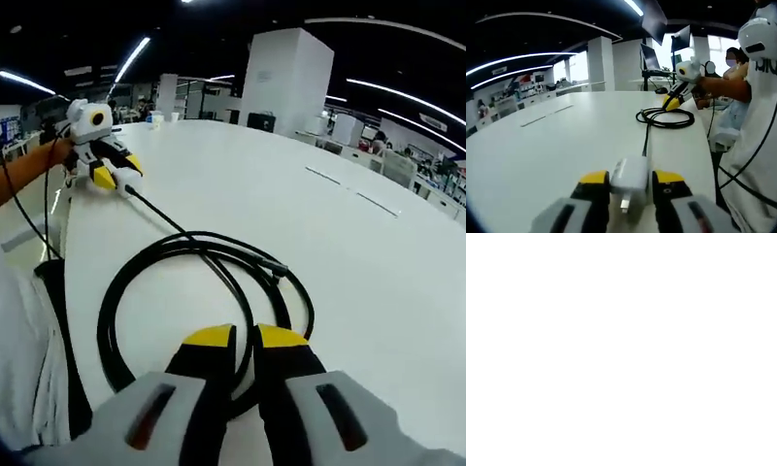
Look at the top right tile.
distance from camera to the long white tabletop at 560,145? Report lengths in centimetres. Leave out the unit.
23

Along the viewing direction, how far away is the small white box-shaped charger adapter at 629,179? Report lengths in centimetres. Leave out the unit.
10

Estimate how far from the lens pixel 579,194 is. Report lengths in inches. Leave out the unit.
3

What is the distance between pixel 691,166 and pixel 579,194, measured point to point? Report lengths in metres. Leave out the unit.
0.15

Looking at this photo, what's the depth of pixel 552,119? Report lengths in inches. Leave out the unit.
16

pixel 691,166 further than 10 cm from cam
yes

